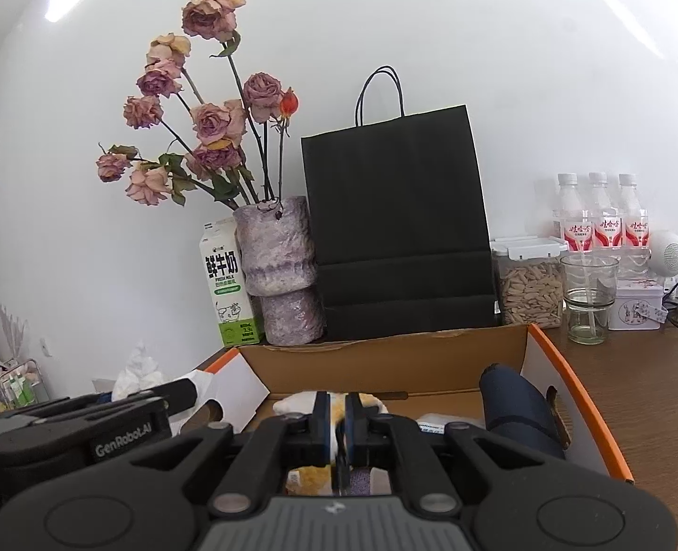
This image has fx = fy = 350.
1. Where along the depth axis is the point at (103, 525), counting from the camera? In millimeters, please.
36 millimeters
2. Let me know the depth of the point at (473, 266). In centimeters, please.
46.1 centimeters
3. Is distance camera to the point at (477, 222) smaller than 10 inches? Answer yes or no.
no
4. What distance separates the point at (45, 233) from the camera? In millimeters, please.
942 millimeters
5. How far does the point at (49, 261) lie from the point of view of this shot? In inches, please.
37.8 inches
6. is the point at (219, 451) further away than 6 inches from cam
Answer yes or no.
no
